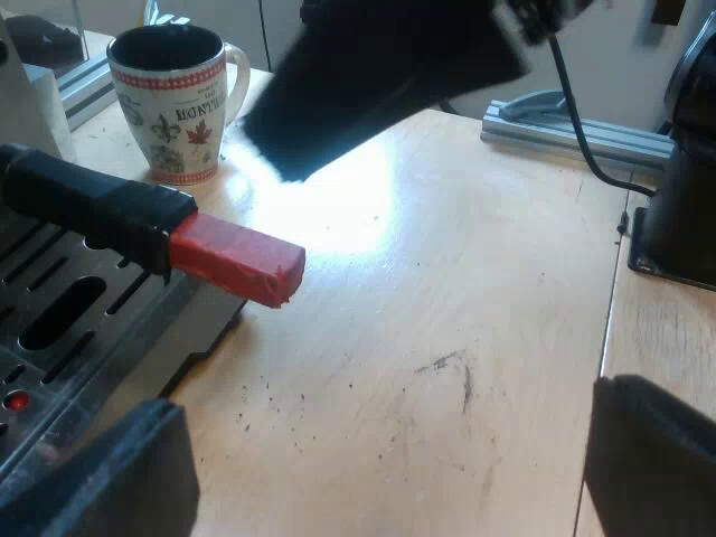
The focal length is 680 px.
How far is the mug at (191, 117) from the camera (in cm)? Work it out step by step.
Physical size ≈ 11.7 cm
Opposite edges: (169, 23), (206, 178)
Size in the image = √((206 − 169)² + (178 − 23)²) = 159 px
Depth = focal length × physical size / size in the image = 680 × 11.7 / 159 = 50.0 cm
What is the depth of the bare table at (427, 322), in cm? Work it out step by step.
Physical size ≈ 23.3 cm
Opposite edges: (242, 322), (606, 323)
Size in the image = √((606 − 242)² + (323 − 322)²) = 364 px
Depth = focal length × physical size / size in the image = 680 × 23.3 / 364 = 43.5 cm
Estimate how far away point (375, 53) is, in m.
0.18
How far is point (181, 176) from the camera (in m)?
0.53
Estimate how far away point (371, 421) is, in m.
0.37
